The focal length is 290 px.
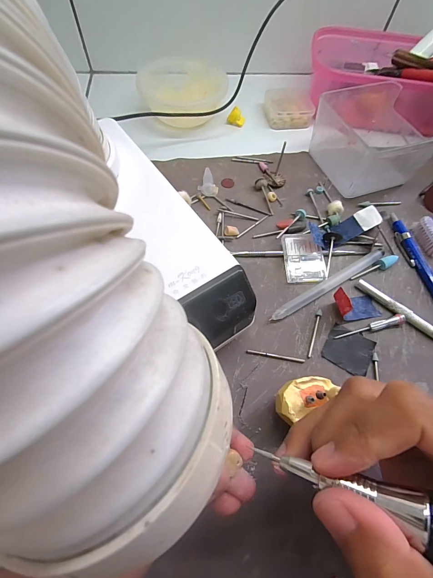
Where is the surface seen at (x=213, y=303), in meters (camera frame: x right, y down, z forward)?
(-0.002, 0.009, 0.173)

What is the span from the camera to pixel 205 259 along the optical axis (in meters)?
0.18

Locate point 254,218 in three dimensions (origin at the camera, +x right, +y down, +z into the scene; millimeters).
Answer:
(37, -69, 287)

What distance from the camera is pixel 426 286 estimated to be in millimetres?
257

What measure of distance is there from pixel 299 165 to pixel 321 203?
60mm

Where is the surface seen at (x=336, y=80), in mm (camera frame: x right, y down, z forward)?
(137, -238, 331)

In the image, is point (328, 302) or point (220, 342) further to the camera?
point (328, 302)

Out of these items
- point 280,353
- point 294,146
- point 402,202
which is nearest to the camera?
point 280,353

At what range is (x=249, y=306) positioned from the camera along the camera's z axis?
184 mm

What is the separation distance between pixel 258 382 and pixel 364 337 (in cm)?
9.4

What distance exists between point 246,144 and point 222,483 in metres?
0.34

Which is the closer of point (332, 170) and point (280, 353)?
point (280, 353)

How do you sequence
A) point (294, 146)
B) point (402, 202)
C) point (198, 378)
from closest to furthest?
point (198, 378)
point (402, 202)
point (294, 146)

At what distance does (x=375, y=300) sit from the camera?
0.25m

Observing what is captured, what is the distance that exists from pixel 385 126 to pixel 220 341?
1.039 ft

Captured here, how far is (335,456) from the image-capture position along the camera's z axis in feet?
0.37

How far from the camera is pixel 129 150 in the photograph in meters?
0.22

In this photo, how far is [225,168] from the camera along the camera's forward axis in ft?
1.05

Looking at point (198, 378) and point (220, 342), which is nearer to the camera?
point (198, 378)

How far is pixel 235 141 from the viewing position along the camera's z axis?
13.71 inches

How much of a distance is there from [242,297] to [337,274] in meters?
0.12

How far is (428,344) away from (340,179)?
0.578 ft

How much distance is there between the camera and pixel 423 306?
250 millimetres
